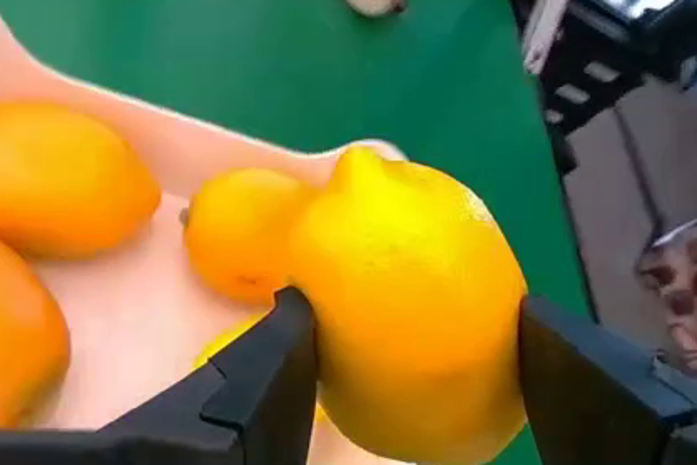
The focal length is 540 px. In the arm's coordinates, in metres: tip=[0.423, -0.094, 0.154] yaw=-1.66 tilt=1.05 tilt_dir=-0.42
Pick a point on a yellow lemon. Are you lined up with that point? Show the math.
Yellow lemon: at (408, 280)
Going straight down, the gripper lands at: (417, 327)
Offset right in the image ≈ -0.012 m
Offset up in the image ≈ -0.001 m
Image right, in the arm's axes = (cos(yaw), sin(yaw)) = (cos(-1.66), sin(-1.66)) = (-0.089, -0.996)
Image up, in the arm's axes = (-sin(yaw), cos(yaw)) = (0.996, -0.089)
Move = offset right × image right + offset up × image up = -0.012 × (-0.089, -0.996) + (-0.001) × (0.996, -0.089) = (0.000, 0.012) m
New position = tip + move = (0.423, -0.094) + (0.000, 0.012) = (0.423, -0.082) m
Distance to move = √(0.000² + 0.012²) = 0.012 m
Lined up (within 0.02 m)? 0.012 < 0.02, so yes
